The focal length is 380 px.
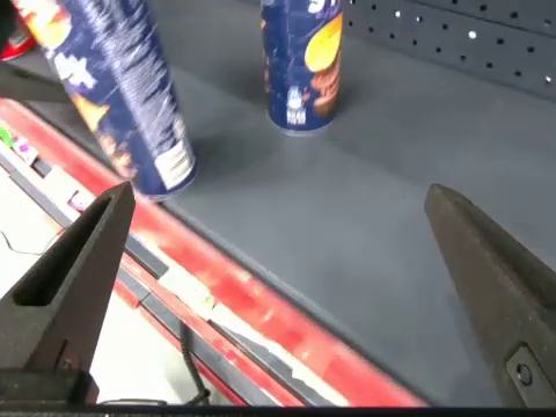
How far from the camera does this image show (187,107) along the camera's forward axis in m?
0.383

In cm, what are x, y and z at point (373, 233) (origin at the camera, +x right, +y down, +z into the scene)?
(7.0, 1.9, 28.6)

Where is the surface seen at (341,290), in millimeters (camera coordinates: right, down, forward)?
(42, 56, 262)

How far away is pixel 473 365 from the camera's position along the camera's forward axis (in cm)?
23.5

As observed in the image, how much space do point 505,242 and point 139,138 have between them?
0.702ft

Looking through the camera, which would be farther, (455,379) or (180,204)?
(180,204)

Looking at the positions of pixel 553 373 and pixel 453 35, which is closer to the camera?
pixel 553 373

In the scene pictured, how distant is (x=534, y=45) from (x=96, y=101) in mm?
377

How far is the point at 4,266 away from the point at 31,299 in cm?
156.3

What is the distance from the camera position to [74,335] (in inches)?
3.21

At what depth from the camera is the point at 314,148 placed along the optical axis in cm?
33.6

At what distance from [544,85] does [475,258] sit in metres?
0.365

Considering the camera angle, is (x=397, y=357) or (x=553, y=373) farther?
(x=397, y=357)

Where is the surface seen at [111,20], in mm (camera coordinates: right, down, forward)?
(-83, -95, 184)

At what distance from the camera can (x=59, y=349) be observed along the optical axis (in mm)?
76

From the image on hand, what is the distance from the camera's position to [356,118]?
0.356 m

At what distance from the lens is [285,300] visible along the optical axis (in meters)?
0.269

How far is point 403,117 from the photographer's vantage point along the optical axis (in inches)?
14.05

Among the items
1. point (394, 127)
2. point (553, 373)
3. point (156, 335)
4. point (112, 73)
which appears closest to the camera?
point (553, 373)

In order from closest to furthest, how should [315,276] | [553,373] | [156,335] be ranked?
[553,373] → [315,276] → [156,335]

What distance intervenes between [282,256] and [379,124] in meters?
0.160

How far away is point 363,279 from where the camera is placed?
0.873 feet

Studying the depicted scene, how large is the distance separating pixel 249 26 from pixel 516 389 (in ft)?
1.588
